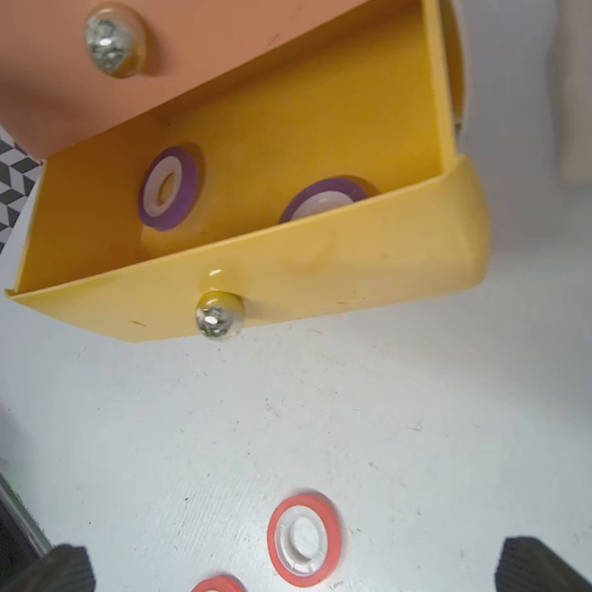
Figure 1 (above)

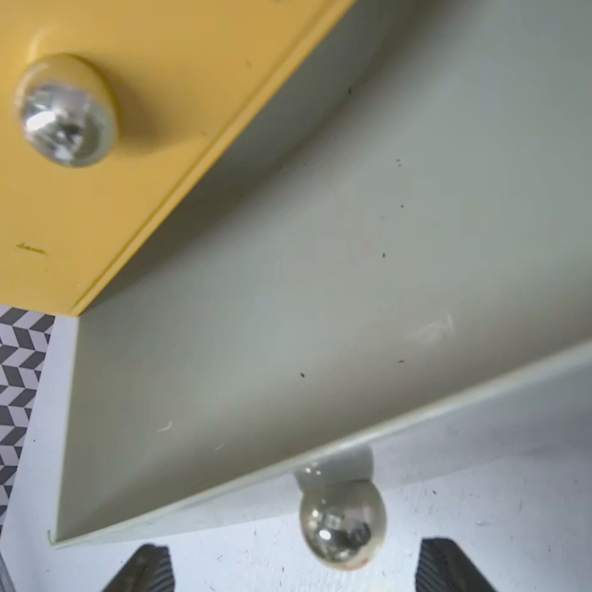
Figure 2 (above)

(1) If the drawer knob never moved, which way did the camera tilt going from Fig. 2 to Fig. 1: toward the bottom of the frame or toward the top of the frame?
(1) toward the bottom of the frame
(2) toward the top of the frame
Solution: 2
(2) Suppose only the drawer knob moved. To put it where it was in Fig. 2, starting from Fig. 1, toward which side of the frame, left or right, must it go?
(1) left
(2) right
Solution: 1
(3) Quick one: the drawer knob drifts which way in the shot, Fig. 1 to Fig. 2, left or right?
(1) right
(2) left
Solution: 2
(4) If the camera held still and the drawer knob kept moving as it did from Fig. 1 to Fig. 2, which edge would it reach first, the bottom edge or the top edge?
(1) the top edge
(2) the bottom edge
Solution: 1
